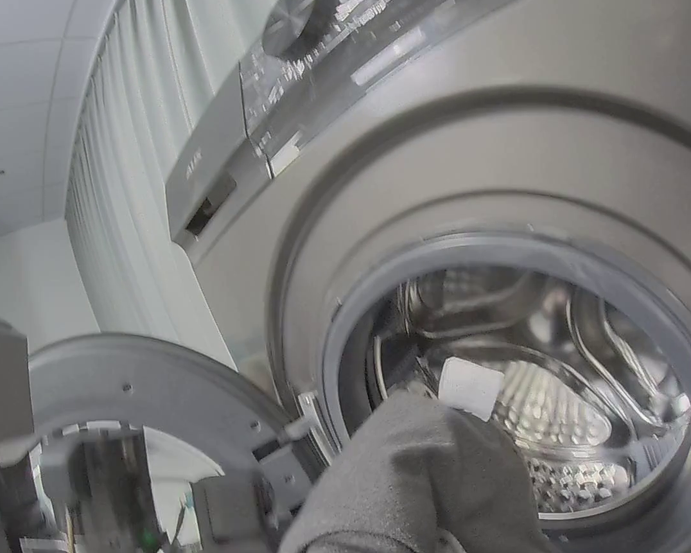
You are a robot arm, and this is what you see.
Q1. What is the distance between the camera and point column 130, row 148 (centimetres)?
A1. 179.9 cm

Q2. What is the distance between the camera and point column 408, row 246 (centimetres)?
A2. 20.7 cm

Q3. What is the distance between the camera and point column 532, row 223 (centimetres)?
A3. 15.6 cm

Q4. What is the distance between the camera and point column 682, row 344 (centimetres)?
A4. 10.8 cm

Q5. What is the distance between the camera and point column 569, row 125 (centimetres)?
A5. 13.2 cm

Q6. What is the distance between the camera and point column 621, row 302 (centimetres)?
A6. 12.8 cm

